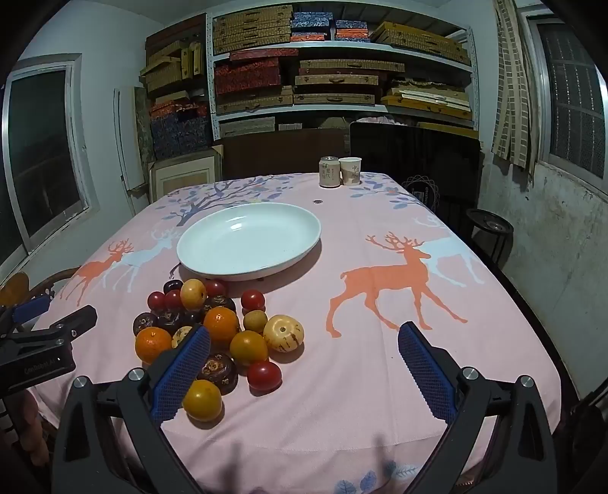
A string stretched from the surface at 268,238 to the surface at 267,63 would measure 132.6 cm.
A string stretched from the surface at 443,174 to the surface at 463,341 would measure 154.7 cm.
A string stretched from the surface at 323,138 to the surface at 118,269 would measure 140.4 cm.
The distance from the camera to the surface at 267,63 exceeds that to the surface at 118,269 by 68.0 cm.
